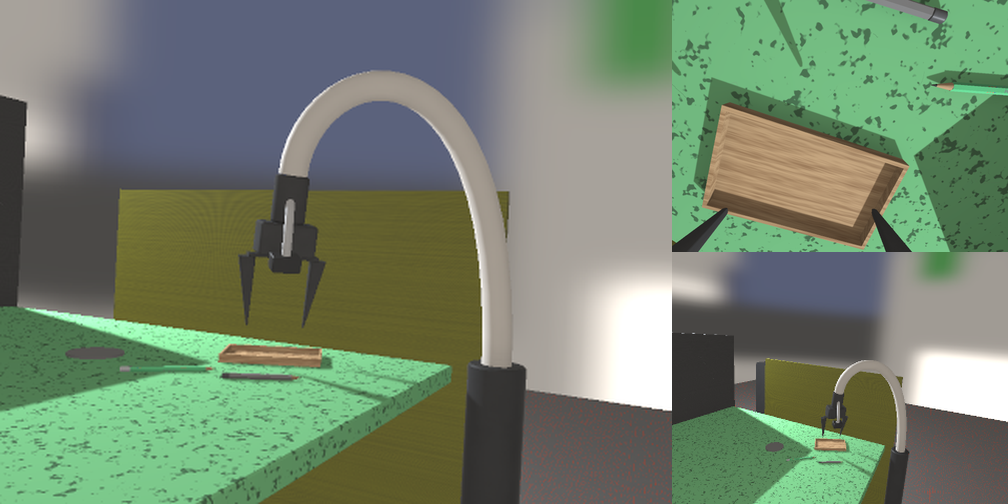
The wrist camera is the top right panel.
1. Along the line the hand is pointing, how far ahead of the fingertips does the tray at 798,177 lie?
About 5.4 cm, forward only.
